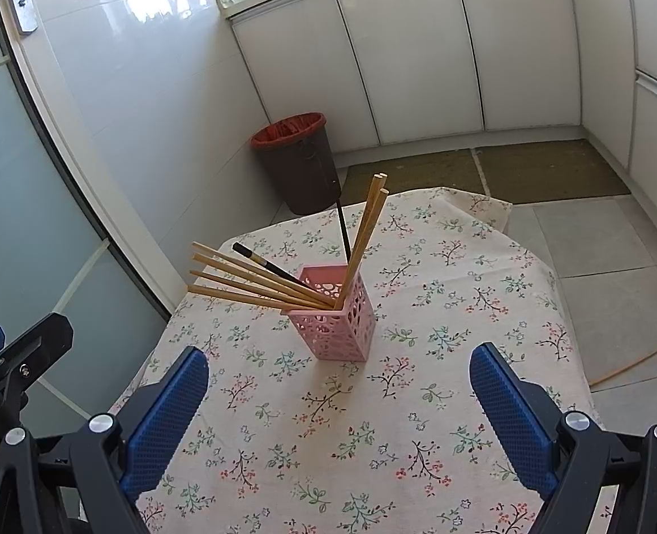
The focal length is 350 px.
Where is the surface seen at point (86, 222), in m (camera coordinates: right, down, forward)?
(-0.401, -0.070, 0.474)

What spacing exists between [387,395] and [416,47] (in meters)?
1.088

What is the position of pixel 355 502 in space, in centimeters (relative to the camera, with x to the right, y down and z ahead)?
(2.4, 23.5, 29.1)

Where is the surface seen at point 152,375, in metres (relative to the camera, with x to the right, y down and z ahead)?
(-0.290, 0.179, 0.503)

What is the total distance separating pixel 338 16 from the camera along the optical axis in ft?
3.103

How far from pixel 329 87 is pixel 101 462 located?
1.292m

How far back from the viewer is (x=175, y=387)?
0.084 m

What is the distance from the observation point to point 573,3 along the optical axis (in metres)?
0.682

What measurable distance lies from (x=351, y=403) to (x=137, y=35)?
927mm

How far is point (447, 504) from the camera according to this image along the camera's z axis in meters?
0.260

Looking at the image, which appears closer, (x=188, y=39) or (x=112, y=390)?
(x=112, y=390)

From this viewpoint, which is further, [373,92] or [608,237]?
[373,92]

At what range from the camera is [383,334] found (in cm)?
43.7

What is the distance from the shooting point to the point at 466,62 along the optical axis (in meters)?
0.968

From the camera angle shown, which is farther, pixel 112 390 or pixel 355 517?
pixel 112 390

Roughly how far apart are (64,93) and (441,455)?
0.722 m

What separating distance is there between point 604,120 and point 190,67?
4.300 feet

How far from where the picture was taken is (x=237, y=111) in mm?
1087

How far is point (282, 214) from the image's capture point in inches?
50.79

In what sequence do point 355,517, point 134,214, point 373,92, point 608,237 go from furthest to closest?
point 373,92 > point 608,237 > point 134,214 > point 355,517

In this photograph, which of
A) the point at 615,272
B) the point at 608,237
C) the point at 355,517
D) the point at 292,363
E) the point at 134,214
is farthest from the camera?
the point at 608,237

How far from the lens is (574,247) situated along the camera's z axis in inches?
28.86

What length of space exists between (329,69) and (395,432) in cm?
115.9
